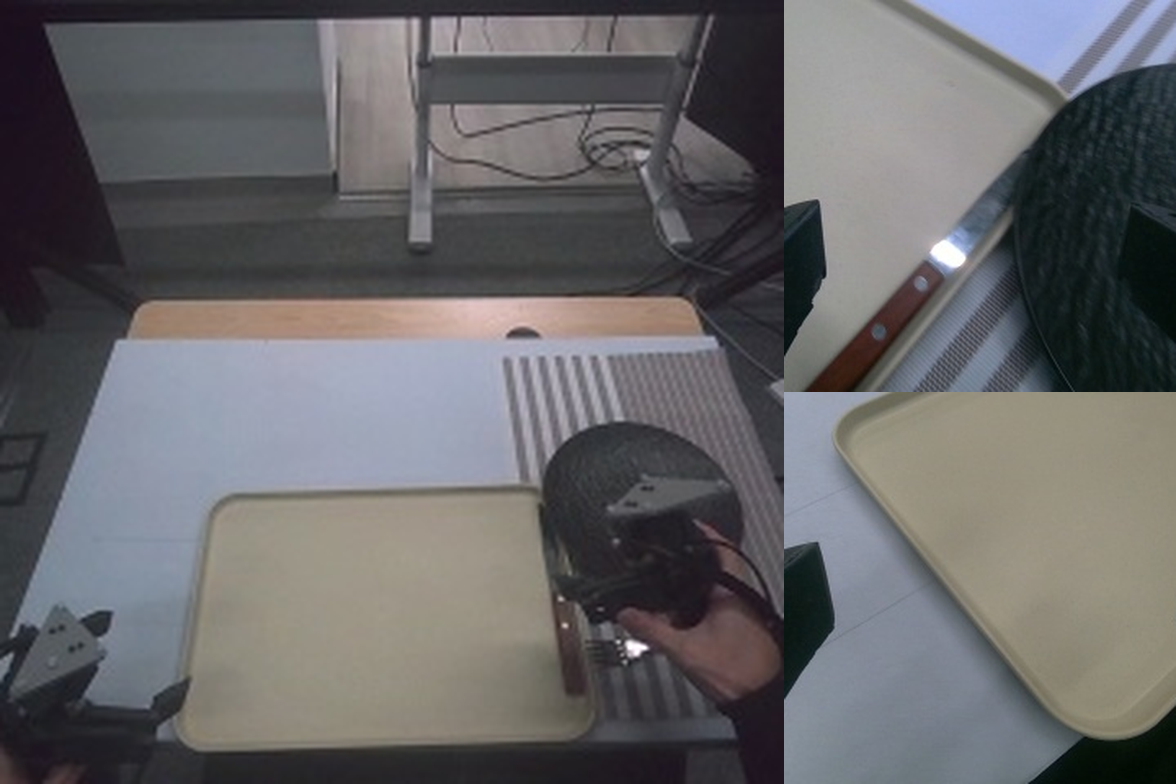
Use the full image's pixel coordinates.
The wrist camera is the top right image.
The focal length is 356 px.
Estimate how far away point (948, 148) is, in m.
0.201
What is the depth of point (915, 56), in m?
0.228
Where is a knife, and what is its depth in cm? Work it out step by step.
Location: (936, 273)
Edge pixels: (915, 269), (936, 288)
Span in pixels = √((936 - 915)² + (288 - 269)²) = 28 px
Actual span ≈ 1.3 cm
Distance from the camera = focal length · actual span / span in pixels = 356 · 1.3 / 28 = 16.5 cm
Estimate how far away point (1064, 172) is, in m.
0.174
